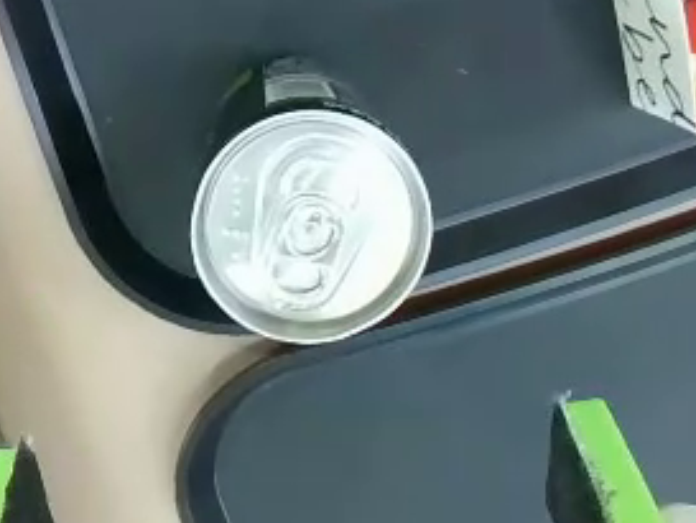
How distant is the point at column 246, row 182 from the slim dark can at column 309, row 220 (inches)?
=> 0.6 inches
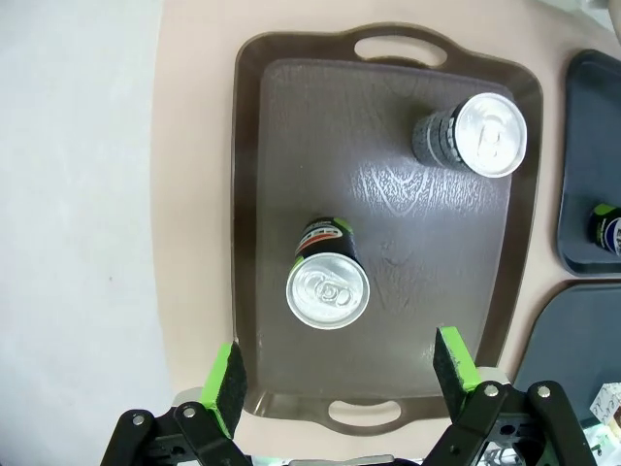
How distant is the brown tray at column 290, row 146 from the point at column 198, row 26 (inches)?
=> 5.9 inches
